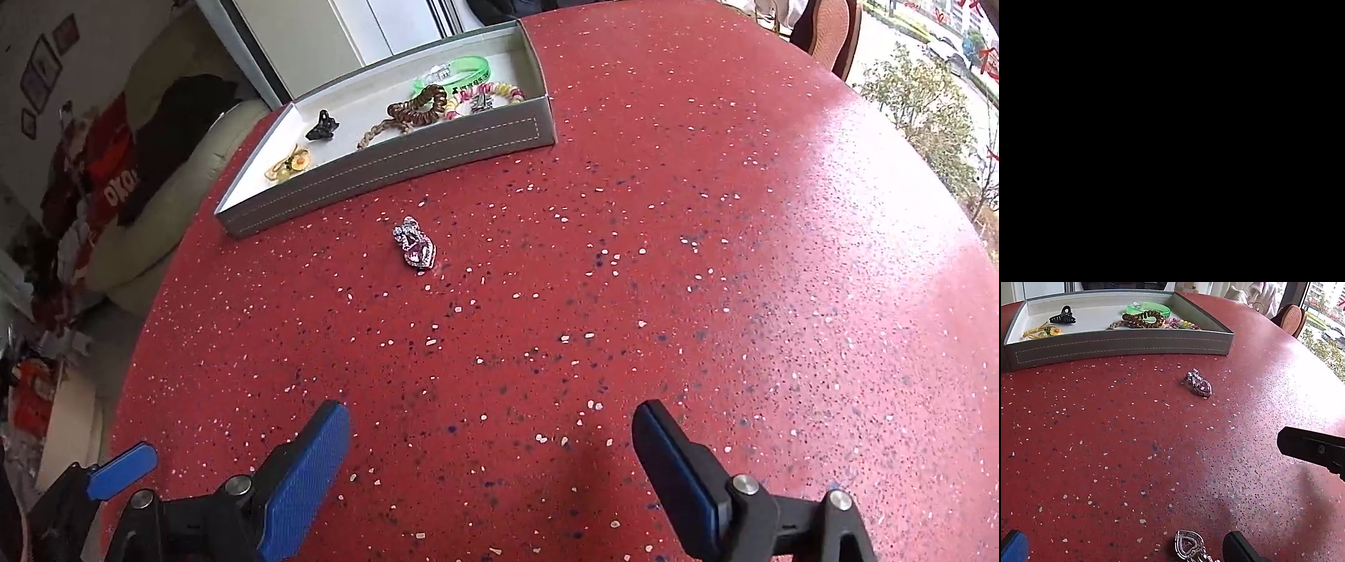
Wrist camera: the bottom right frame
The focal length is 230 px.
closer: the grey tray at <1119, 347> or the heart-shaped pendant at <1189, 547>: The heart-shaped pendant
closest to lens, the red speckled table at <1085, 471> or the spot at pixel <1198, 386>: The red speckled table at <1085, 471>
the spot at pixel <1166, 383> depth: 25 centimetres
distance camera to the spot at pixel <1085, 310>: 38 centimetres
